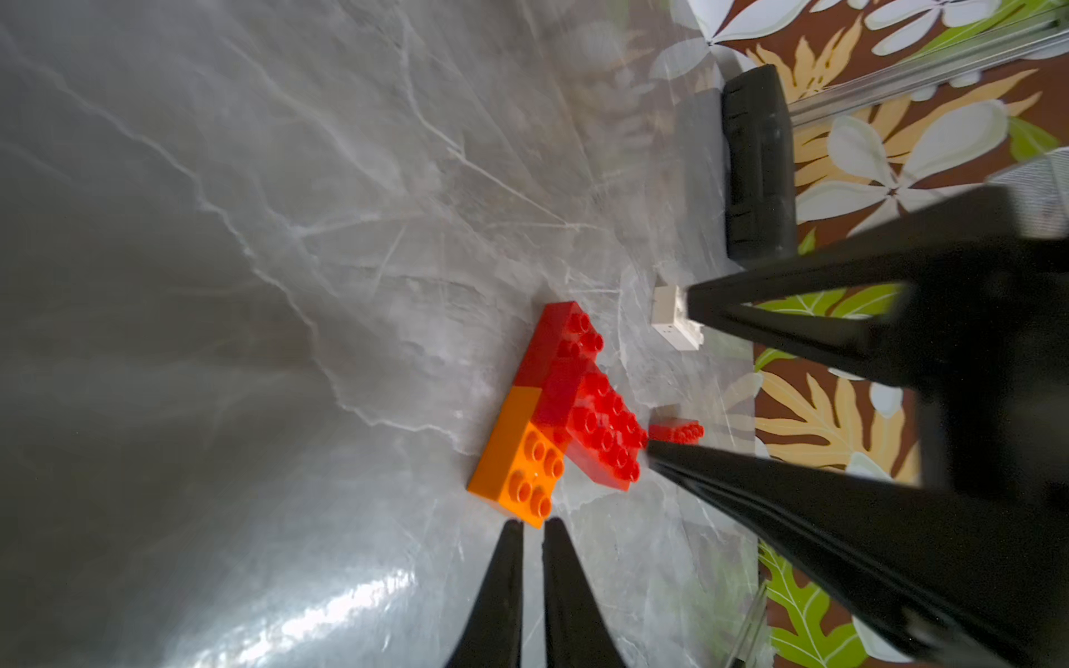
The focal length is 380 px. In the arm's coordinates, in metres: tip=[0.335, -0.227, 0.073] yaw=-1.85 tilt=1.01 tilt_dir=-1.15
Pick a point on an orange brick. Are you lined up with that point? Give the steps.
Orange brick: at (521, 465)
Where the gripper would land if it went straight down: (399, 494)
Error right in the picture ≈ 0.045 m
Error up in the picture ≈ 0.004 m
Picture right, in the arm's axes = (cos(yaw), sin(yaw)) = (cos(-1.85), sin(-1.85)) = (-0.276, -0.961)
Picture up, in the arm's axes = (-sin(yaw), cos(yaw)) = (0.961, -0.276)
Move = error right * picture right + error up * picture up = 0.045 * (-0.276, -0.961) + 0.004 * (0.961, -0.276) = (-0.009, -0.044) m
New position = tip + move = (0.335, -0.227) + (-0.009, -0.044) = (0.326, -0.271) m
Distance to move = sqrt((-0.009)^2 + (-0.044)^2) = 0.045 m
Lined up (within 0.02 m)? 0.045 >= 0.02, so no
